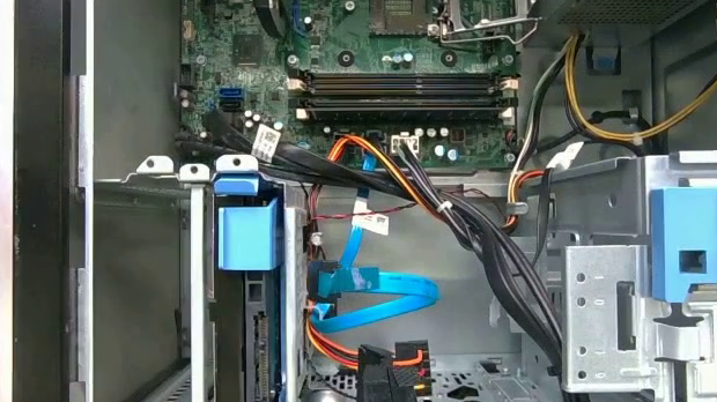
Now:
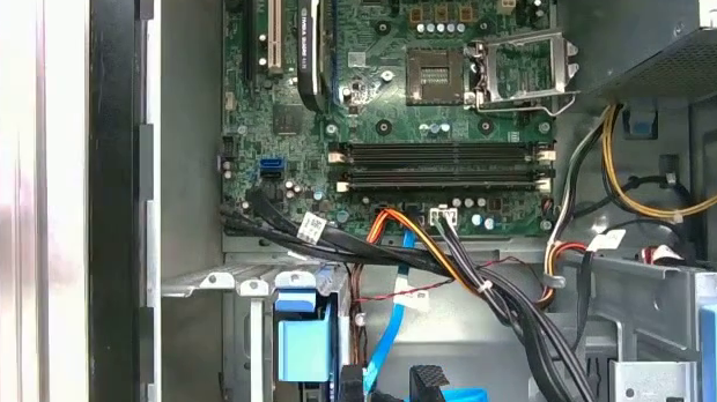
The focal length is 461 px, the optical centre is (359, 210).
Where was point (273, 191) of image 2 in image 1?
[231, 118]
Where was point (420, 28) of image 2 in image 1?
out of view
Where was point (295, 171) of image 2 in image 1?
[255, 102]
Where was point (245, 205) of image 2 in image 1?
[203, 134]
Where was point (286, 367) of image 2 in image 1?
[227, 255]
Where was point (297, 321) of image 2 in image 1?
[239, 207]
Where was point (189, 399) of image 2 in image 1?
[138, 322]
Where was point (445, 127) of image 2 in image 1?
[408, 57]
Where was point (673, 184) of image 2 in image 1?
[636, 119]
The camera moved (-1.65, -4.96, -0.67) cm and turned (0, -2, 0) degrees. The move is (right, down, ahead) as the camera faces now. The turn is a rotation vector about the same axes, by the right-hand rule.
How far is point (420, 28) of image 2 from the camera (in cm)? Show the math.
Same point in image 1: out of view, so can't triangulate
Depth by eye ≈ 33.8 cm
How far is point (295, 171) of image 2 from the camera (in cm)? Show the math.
Same point in image 1: (255, 102)
Lens distortion: small
Corrected for the turn = (255, 102) rotated by (0, 2, 0) degrees = (272, 103)
Disparity in y = 103 − 171 = -68 px
Pixels from centre = 103 − 210 = -107 px
Depth = (focal length × move down − pixels from centre × move ahead) / disparity = (461 × (-4.96) − (-107) × (-0.67)) / (-68) = (-2286.56 − 71.69) / (-68) = -2358.25 / (-68) = 34.7 cm
